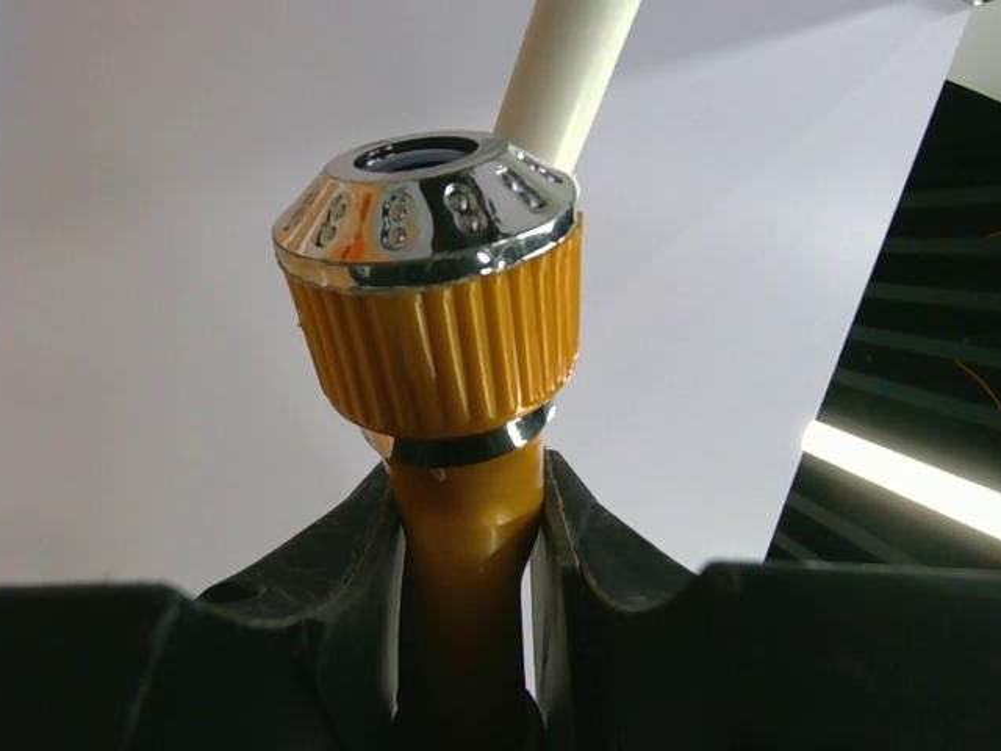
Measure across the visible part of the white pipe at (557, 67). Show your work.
Physical span ≈ 2.5 cm
Edge pixels: (519, 52), (605, 86)
Span in the image = √((605 − 519)² + (86 − 52)²) = 92 px
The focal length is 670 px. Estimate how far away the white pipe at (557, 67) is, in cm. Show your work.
Depth = focal length × physical span ÷ span in the image = 670 × 2.5 ÷ 92 = 18.2 cm
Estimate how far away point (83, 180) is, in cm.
60.7
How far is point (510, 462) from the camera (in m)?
0.101
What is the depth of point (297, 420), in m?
0.692
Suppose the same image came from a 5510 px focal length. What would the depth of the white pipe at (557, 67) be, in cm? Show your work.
Depth = focal length × physical span ÷ span in the image = 5510 × 2.5 ÷ 92 = 149.7 cm
